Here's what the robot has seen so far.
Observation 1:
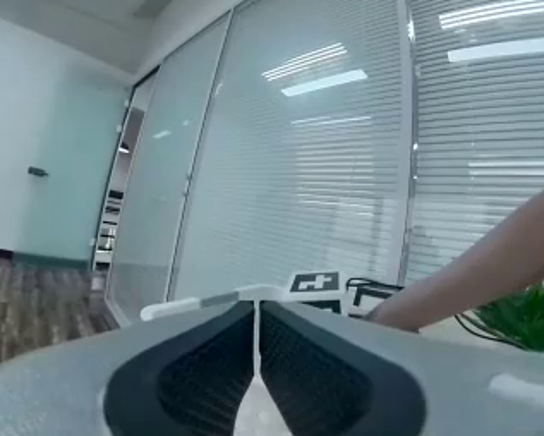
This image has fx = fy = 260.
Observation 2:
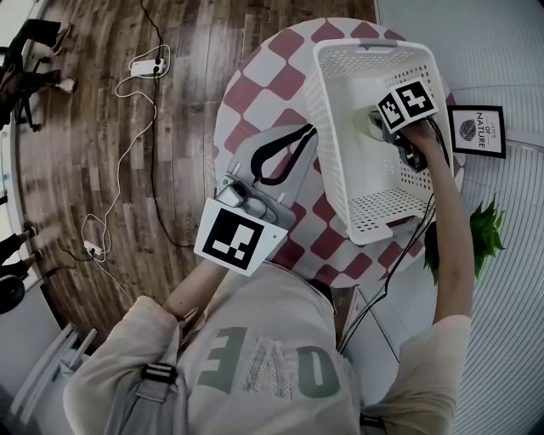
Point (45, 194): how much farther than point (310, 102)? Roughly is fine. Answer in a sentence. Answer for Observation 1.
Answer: Along the viewing axis, point (45, 194) lies beyond point (310, 102) by 145 cm.
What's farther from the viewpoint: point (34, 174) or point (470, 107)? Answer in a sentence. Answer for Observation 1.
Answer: Between point (34, 174) and point (470, 107), the one lying at greater depth is point (34, 174).
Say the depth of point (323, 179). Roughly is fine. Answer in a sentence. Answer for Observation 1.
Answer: From the look of it, point (323, 179) is 86 cm from the camera.
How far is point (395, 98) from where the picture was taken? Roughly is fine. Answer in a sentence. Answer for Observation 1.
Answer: The camera's distance to point (395, 98) comes out to 70 cm.
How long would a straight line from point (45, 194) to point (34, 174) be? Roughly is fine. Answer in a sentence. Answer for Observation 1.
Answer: Point (45, 194) and point (34, 174) sit about 26 cm from each other.
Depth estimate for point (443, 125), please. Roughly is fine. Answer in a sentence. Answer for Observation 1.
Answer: The camera is separated from point (443, 125) by 61 cm.
